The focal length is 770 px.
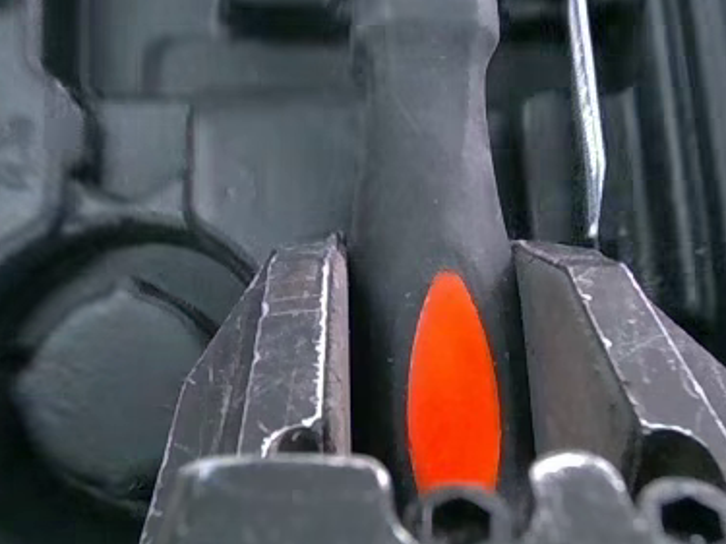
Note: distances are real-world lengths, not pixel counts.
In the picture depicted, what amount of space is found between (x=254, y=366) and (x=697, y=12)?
10.0 cm

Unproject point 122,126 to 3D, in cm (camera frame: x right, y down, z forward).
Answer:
(-4.1, -2.5, 13.0)

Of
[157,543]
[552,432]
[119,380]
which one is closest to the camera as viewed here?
[157,543]

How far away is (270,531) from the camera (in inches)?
1.99

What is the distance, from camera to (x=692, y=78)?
0.406 ft

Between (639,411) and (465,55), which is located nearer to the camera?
(639,411)

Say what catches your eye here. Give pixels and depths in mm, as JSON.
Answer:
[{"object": "long screwdriver", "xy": [423, 124], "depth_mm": 96}]

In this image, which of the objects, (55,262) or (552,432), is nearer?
(552,432)

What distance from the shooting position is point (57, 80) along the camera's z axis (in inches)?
5.02

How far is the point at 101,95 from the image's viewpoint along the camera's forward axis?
13.4cm

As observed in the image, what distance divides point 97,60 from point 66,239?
0.122 ft

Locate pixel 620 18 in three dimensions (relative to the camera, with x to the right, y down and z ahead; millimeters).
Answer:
(46, -45, 134)

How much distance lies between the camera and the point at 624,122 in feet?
0.421

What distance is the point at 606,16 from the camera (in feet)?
0.442

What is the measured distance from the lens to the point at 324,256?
0.087 meters

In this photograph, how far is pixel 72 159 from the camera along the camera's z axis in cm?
12.4

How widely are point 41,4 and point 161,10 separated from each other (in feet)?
0.072

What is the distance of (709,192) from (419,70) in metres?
0.056
